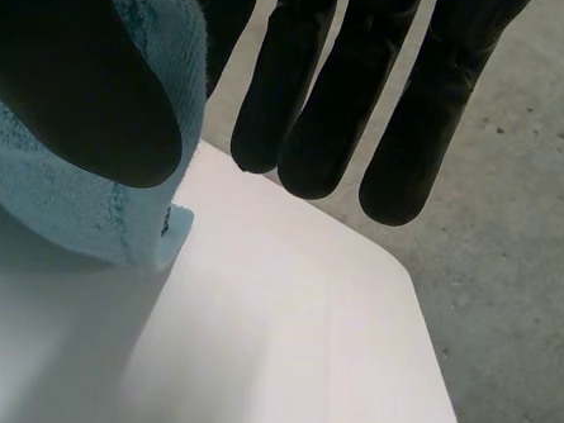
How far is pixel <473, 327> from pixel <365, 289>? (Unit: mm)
Looks like 280 millimetres.

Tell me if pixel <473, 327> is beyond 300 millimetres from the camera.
yes

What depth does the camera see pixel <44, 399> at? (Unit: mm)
Estimated at 222 millimetres.

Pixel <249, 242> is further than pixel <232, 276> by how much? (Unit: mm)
71 millimetres, approximately.

